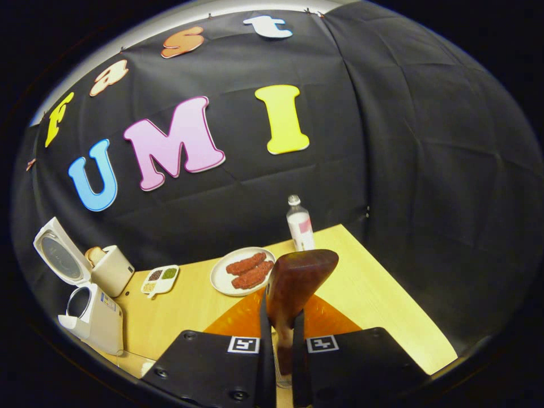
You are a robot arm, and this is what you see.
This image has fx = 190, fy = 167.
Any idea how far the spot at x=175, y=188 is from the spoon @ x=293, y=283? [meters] My estimate is 0.634 m.
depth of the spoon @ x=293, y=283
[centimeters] It's roughly 7.6 cm from the lens.
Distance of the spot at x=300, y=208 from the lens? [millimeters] I'd estimate 473 mm.
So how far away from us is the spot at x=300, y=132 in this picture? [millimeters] Depth: 640 mm.
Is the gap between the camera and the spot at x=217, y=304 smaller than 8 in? No.
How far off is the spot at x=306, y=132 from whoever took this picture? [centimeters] 64.5 cm or so.
